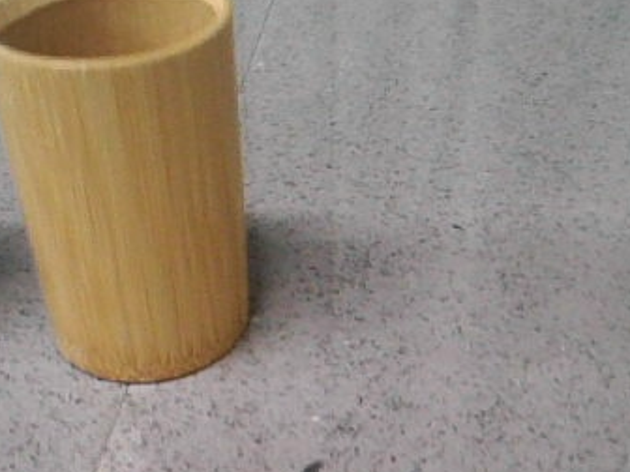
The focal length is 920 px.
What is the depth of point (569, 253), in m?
0.40
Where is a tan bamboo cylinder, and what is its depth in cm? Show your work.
Location: (164, 225)
Opposite edges: (15, 180), (240, 166)
Apparent size = sqrt((240 - 15)^2 + (180 - 166)^2) = 225 px
Real size: about 7.5 cm
Depth = focal length * real size / apparent size = 920 * 7.5 / 225 = 30.7 cm
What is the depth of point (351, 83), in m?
0.53
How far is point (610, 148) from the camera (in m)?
0.46
